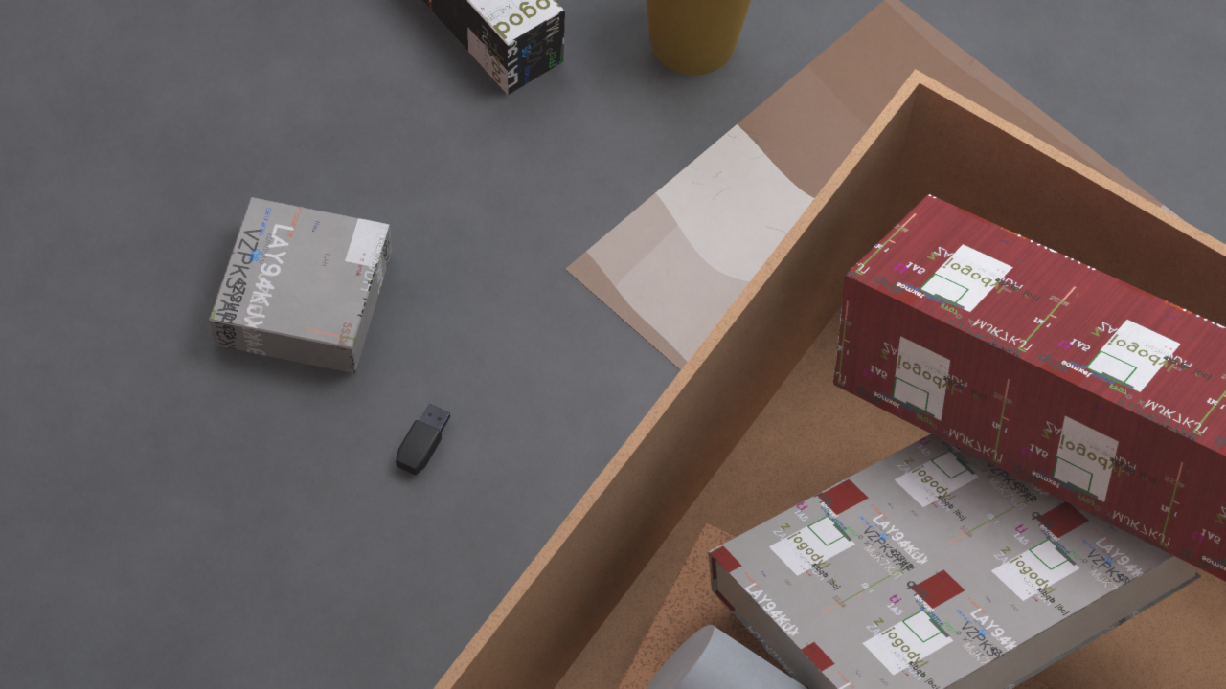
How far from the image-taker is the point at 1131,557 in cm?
95.8

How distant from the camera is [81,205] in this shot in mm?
1194

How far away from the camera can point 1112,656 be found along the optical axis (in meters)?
1.089

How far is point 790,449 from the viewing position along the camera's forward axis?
1.136 m

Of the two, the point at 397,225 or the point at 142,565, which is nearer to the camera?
the point at 142,565

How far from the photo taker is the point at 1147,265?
3.423 ft

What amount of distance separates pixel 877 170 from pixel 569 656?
0.272 m

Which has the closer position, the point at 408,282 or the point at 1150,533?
the point at 1150,533

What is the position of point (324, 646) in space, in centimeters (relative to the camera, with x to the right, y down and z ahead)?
(-13.8, 14.5, 108.0)

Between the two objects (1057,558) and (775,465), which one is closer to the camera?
(1057,558)

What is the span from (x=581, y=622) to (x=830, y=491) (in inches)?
5.29

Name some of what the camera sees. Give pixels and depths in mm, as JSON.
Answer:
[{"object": "box", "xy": [301, 285], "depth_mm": 1144}]

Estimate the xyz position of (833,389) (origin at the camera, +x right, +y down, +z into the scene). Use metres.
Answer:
(0.113, 0.023, 1.154)

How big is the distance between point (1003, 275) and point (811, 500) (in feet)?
0.425

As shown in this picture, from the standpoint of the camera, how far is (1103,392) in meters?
0.931

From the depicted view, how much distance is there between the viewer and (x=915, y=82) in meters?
1.043

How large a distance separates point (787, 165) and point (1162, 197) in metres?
0.203

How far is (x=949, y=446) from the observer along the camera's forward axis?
1.017 m
